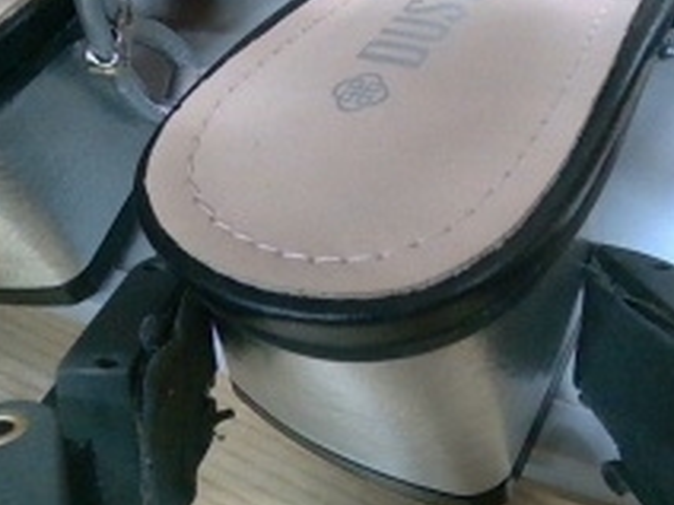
Input: I'm trying to figure out if point (656, 354) or point (131, 134) is closer to the camera. Which?
Output: In this photo, of point (656, 354) and point (131, 134), the one closer to the camera is point (656, 354).
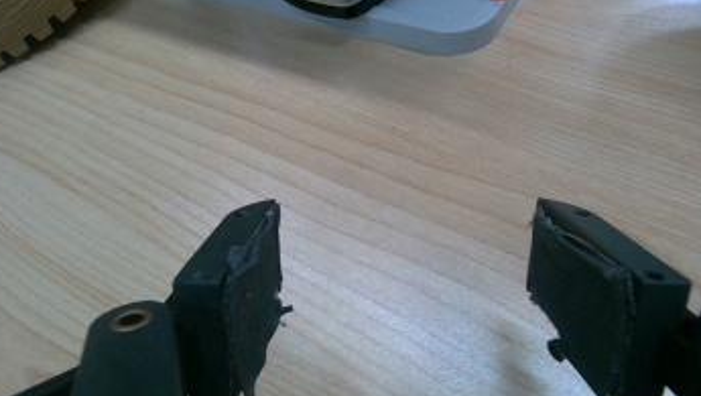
Input: I'm trying to figure out if point (7, 262) or point (496, 352) is closer to the camera. Which?
Output: In this photo, of point (7, 262) and point (496, 352), the one closer to the camera is point (496, 352).
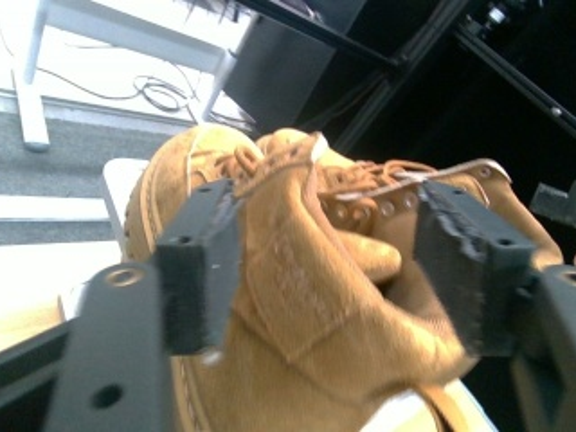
Input: I'm trying to figure out if point (515, 170) or point (454, 269) is closer to the camera. Which?
Output: In this photo, of point (515, 170) and point (454, 269), the one closer to the camera is point (454, 269).
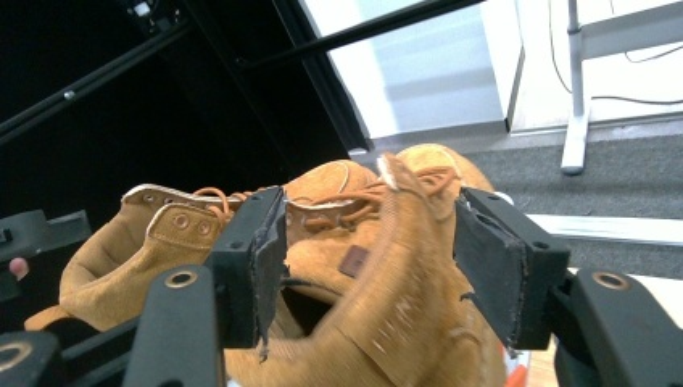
Input: I'm trying to figure out if point (601, 249) or point (529, 163) is closer to the camera. Which?
Output: In this photo, of point (601, 249) and point (529, 163), the one closer to the camera is point (601, 249).
